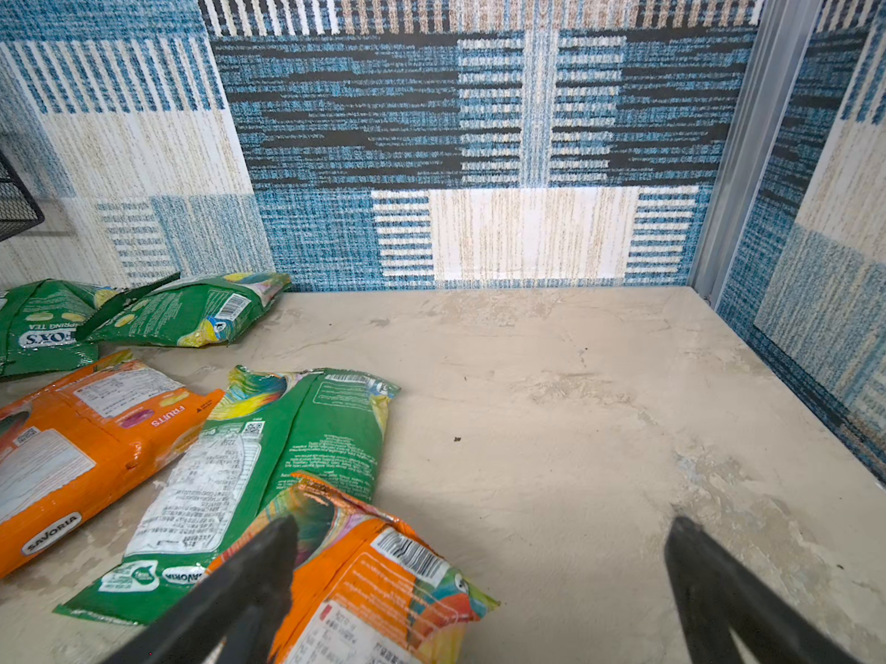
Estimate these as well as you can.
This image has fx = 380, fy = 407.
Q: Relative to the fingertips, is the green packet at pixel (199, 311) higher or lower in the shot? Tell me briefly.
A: The green packet at pixel (199, 311) is higher in the shot.
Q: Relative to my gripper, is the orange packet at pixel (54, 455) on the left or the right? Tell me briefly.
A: Left, judging by the image.
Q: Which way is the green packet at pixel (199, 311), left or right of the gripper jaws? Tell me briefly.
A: I'm going with left.
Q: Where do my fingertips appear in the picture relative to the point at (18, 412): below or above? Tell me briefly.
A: In the picture, the fingertips are below the point at (18, 412).
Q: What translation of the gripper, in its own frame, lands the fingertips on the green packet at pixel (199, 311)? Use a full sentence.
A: It's 27.6 cm to the left, 6.6 cm down and 28.4 cm forward.
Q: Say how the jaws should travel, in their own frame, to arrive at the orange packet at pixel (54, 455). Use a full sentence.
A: It's 26.6 cm to the left, 8.5 cm down and 11.9 cm forward in the gripper's frame.
